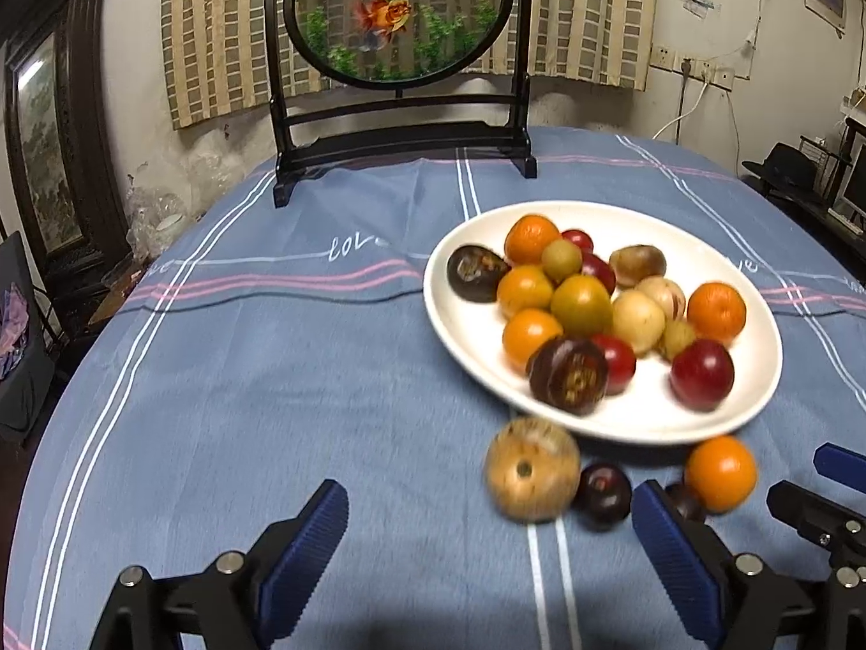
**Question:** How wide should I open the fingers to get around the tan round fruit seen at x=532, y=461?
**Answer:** around 1.7in

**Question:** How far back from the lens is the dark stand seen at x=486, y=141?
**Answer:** around 19.6in

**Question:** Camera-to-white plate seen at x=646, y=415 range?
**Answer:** around 8.3in

